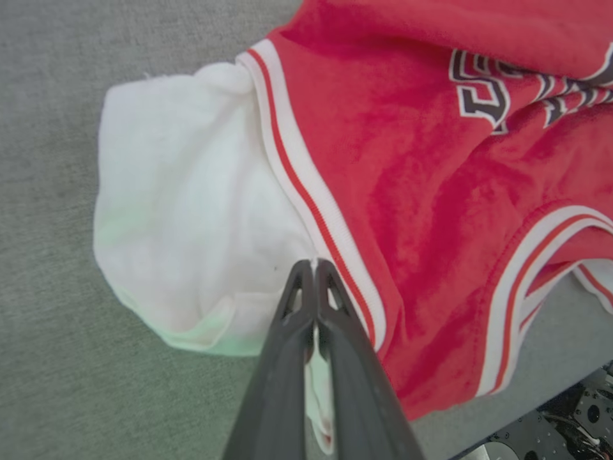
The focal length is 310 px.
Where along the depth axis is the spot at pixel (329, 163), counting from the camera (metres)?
Its depth is about 0.124 metres.
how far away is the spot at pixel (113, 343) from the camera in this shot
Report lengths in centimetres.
It's roughly 11.4 centimetres from the lens.
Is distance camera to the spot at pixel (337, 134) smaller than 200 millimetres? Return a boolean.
True
